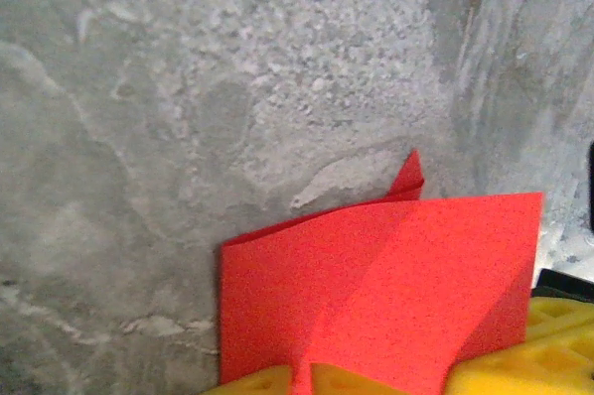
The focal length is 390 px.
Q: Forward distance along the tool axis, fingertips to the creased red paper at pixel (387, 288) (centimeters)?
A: 1.7 centimeters
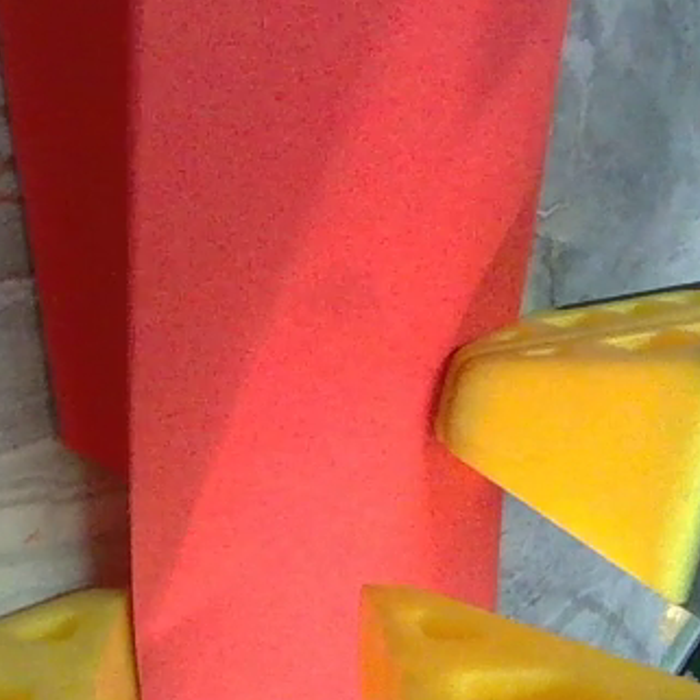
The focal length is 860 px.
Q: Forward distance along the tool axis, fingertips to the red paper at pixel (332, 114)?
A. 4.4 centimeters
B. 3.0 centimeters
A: B.
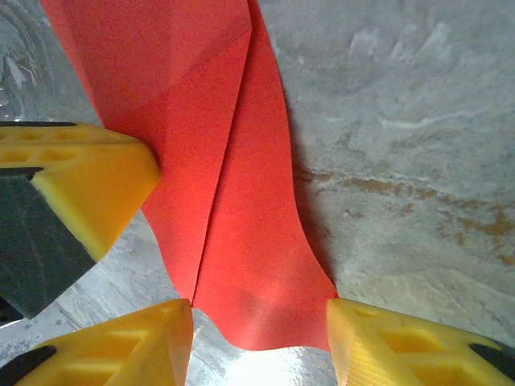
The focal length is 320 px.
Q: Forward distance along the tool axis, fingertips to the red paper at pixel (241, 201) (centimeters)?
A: 1.7 centimeters
